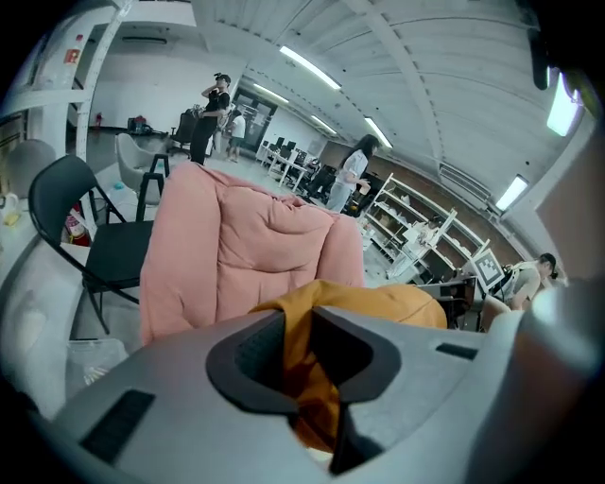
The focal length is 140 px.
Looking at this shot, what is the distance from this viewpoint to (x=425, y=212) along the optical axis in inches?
120.98

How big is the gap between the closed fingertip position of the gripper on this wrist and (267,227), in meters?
0.293

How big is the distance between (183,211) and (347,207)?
4445 mm

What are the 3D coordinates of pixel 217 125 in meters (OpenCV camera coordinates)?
(-1.214, -1.687, 1.589)

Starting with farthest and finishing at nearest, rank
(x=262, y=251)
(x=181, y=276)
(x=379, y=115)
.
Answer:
1. (x=379, y=115)
2. (x=262, y=251)
3. (x=181, y=276)

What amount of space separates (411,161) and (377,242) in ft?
9.124

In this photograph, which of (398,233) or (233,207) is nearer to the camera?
(233,207)

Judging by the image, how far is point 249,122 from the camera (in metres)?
4.368

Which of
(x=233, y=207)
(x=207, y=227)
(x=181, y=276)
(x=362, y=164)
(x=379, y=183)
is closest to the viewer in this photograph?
(x=181, y=276)

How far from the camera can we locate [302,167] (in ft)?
12.056

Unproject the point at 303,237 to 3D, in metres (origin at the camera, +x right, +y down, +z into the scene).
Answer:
(0.011, -0.006, 0.445)

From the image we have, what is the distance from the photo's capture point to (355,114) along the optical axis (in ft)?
10.006

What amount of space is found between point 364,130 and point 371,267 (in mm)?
4234

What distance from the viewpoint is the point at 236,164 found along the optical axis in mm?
3757

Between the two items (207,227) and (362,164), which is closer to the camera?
(207,227)

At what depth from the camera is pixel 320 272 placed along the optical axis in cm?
52.4

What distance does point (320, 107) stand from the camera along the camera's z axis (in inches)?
144.32

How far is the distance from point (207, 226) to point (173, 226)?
0.243 feet

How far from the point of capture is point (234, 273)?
36.4 cm

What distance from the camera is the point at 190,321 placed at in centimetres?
22.6

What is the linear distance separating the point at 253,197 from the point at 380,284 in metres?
2.590

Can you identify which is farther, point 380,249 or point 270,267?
point 380,249

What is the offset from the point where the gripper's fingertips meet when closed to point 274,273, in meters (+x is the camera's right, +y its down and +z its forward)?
(-0.092, 0.057, 0.343)

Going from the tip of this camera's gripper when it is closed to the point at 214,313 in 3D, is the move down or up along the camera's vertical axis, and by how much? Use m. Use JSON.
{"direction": "down", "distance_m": 0.137}

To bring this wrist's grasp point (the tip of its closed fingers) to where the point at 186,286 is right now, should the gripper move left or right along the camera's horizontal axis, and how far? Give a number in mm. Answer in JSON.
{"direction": "left", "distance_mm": 228}

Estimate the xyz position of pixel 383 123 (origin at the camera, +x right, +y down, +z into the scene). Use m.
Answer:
(2.071, -2.916, 2.682)

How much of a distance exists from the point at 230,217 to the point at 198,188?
98mm
